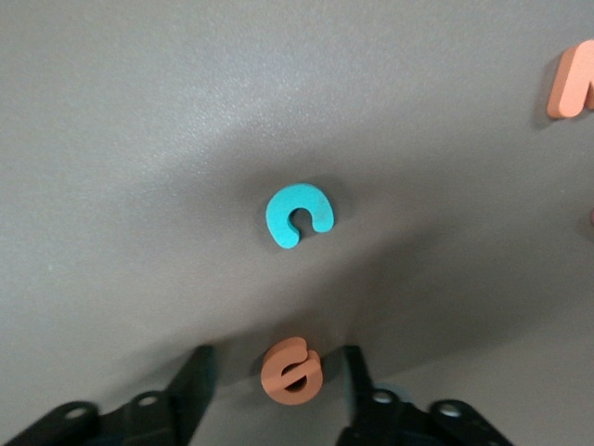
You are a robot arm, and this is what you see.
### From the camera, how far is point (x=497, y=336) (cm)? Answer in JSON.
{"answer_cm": 15.0}

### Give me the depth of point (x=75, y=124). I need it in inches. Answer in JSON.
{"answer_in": 5.2}

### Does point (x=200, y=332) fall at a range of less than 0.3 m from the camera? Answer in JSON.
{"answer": true}

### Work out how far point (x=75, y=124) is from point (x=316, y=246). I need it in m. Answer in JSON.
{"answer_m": 0.101}

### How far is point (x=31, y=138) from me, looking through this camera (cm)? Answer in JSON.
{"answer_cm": 13.2}

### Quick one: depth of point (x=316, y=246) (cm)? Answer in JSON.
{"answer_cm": 14.2}

